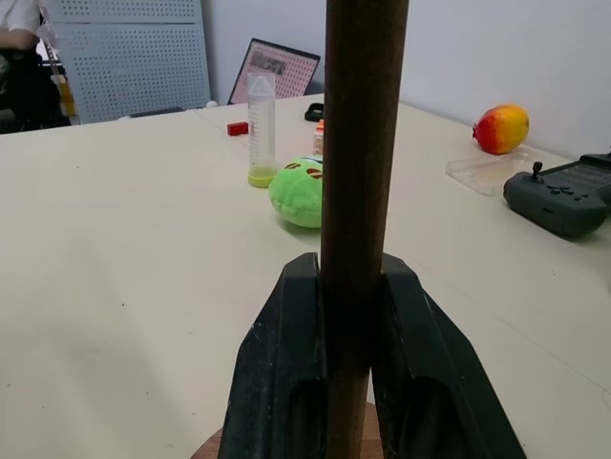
**Question:** Give me the range from the camera to the pole seen at (362, 143). Measure in m.
**Answer:** 0.065

**Question:** Say the depth of the surface at (516, 353). Measure in m.
**Answer:** 0.255

**Question:** Please determine how far apart the surface at (405, 327) and the pole seen at (362, 143) are. Measure in m.
**Answer:** 0.033

